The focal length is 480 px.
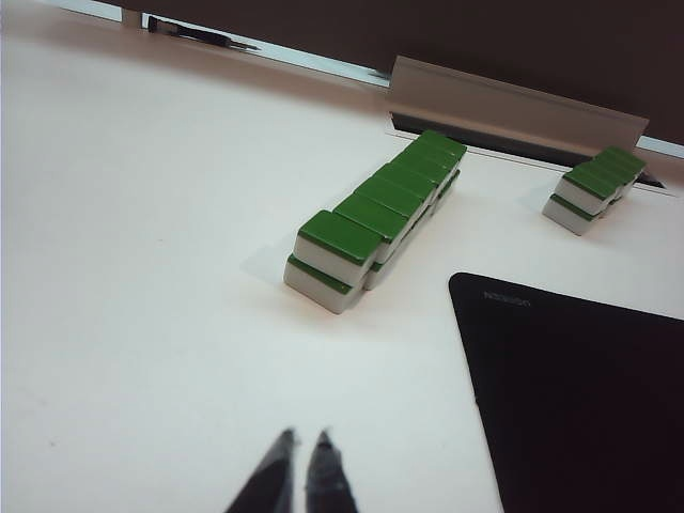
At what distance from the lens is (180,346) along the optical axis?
24.9 cm

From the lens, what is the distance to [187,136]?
0.42 metres

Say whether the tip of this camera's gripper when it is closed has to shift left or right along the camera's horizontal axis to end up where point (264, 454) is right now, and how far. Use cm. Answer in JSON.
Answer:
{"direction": "left", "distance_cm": 2.9}

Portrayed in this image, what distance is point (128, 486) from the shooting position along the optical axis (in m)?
0.19

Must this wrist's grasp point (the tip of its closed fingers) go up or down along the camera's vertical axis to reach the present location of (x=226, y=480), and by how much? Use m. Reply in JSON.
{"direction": "down", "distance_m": 0.055}

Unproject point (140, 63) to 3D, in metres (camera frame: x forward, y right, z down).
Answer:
(0.510, -0.220, -0.203)

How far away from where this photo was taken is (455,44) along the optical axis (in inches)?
24.16

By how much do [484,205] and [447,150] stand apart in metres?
0.07

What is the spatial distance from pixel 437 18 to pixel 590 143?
0.28 meters

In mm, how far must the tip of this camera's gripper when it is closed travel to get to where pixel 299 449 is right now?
137

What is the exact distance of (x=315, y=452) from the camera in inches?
8.79

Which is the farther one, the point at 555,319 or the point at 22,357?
the point at 555,319

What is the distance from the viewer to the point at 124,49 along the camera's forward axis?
52.6 centimetres

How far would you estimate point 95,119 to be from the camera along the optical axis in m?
0.40

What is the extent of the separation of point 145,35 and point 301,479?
0.56 metres

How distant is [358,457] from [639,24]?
65.0 cm

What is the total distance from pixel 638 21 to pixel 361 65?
34.9 centimetres

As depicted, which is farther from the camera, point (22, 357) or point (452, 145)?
point (452, 145)

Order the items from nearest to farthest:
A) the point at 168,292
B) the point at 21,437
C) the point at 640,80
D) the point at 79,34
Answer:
the point at 21,437 → the point at 168,292 → the point at 79,34 → the point at 640,80

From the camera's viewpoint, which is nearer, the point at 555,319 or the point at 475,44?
the point at 555,319

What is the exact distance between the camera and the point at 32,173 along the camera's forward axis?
32.6 centimetres

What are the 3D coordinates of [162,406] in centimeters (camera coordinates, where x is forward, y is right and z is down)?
(22.1, -8.5, 6.8)

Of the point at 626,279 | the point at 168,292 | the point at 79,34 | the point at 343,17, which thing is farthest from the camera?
the point at 343,17

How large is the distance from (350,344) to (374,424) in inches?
2.04

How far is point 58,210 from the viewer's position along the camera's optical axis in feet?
1.00

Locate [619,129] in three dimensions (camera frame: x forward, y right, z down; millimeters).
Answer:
(674, 370, -177)

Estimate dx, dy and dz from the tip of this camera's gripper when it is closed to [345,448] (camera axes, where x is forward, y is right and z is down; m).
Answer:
(0.134, 0.007, 0.052)
